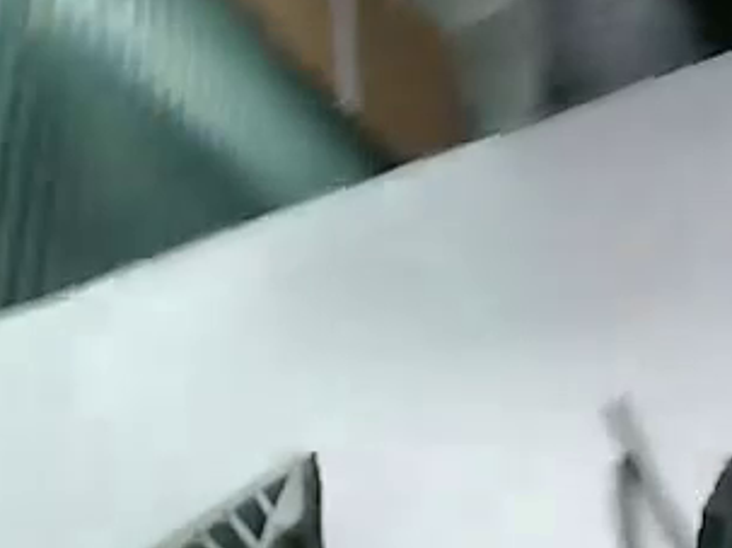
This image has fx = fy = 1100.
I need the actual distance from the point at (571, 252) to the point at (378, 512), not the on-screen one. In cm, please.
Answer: 11.8 centimetres
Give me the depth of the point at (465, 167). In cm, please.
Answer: 43.0 centimetres
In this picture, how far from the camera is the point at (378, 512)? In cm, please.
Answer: 39.2 centimetres
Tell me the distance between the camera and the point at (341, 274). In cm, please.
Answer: 43.6 centimetres
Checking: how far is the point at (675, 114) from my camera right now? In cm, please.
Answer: 40.0 centimetres
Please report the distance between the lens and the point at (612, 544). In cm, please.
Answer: 35.6 centimetres
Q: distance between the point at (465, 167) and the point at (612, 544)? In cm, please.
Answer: 15.5 centimetres
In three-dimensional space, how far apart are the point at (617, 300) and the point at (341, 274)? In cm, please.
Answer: 11.1 centimetres
